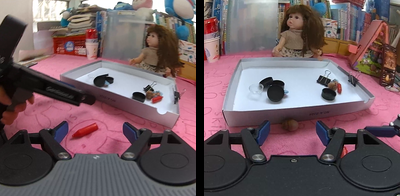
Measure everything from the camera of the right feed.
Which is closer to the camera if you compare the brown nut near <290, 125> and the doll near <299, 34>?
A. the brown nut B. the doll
A.
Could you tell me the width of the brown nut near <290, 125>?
2.6 centimetres
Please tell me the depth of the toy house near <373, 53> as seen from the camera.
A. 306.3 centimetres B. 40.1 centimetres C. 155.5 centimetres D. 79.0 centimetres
B.
